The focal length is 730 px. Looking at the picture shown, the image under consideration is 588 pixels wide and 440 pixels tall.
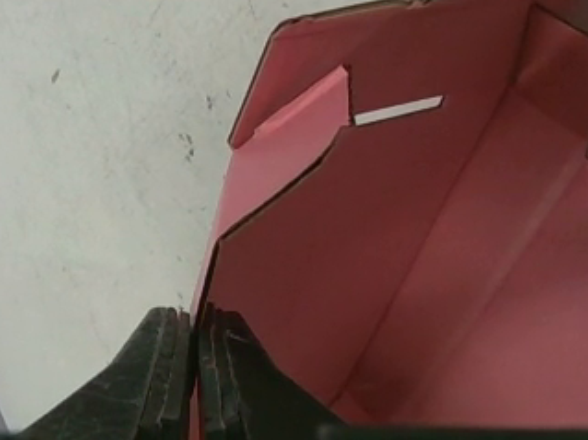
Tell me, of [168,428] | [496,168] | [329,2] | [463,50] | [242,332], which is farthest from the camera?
[329,2]

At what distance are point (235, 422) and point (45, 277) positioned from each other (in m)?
0.390

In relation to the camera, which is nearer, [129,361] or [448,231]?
[129,361]

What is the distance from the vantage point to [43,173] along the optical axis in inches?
15.65

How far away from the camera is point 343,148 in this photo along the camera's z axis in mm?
150

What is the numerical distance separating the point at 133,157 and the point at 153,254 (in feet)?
0.151

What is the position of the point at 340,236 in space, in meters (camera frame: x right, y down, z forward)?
(0.010, 0.004, 0.175)

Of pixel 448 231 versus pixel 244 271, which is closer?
pixel 244 271

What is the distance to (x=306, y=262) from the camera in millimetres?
174

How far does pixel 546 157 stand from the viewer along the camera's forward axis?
174 millimetres

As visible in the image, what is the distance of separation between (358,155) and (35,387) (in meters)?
0.450

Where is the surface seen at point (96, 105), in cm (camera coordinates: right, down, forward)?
(-9.1, -5.3, 32.6)

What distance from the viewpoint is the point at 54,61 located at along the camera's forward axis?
0.345 m

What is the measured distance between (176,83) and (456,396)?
149 millimetres

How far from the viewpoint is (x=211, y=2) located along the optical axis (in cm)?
24.4

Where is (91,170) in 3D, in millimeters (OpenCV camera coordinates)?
(-100, -25, 349)

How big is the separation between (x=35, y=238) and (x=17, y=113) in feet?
0.268

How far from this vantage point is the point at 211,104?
26.2 centimetres

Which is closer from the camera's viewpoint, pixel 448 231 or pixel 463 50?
pixel 463 50

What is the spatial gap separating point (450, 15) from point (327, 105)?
0.032 m

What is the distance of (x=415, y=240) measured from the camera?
0.661ft

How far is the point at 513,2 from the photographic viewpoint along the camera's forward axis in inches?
5.92

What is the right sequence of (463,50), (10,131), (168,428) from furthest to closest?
1. (10,131)
2. (463,50)
3. (168,428)
